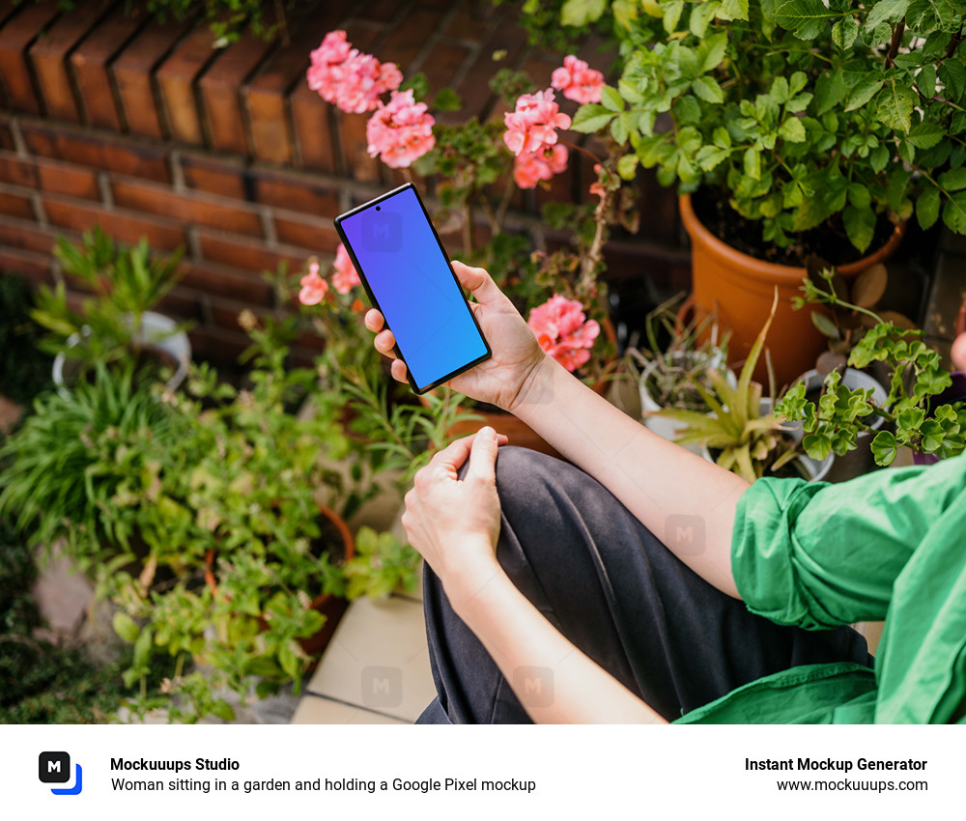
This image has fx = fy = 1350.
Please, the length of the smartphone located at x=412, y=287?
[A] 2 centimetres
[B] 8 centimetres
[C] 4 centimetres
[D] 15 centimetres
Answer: D
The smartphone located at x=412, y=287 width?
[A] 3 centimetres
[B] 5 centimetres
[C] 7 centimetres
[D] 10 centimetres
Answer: C
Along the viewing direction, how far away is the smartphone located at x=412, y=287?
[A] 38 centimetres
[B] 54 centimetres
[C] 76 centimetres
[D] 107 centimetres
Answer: D
